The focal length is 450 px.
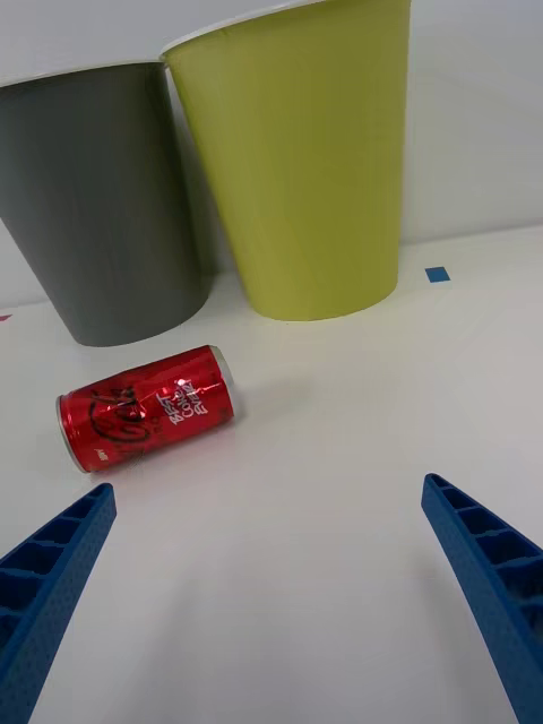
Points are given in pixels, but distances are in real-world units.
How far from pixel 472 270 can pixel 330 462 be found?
0.289 metres

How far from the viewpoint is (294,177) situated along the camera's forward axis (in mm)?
339

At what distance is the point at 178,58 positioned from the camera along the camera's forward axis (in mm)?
322

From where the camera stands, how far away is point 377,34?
298mm

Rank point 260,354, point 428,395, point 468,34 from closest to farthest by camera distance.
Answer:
1. point 428,395
2. point 260,354
3. point 468,34

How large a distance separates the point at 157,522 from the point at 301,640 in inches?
3.98

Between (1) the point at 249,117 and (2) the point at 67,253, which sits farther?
(2) the point at 67,253

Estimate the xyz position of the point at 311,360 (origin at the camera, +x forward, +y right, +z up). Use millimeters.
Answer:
(354, 33, 2)

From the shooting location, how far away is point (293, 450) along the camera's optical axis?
0.881ft

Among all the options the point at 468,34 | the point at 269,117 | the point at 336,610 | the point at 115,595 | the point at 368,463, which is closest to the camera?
the point at 336,610

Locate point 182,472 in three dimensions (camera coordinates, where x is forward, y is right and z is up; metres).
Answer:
(0.270, -0.053, -0.067)

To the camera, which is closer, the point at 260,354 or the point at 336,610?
the point at 336,610

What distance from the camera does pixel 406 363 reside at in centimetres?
32.4

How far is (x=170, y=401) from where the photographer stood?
0.871 ft

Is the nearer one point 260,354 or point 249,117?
point 249,117

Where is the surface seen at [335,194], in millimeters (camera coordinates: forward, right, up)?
(348, 51, 133)

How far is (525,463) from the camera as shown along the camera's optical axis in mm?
227

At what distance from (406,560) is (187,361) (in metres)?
0.167

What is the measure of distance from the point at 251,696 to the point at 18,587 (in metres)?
0.099

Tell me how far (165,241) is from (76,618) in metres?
0.326

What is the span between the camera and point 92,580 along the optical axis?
21.5cm

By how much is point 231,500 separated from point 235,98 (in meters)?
0.274

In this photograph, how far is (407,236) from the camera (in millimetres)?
536
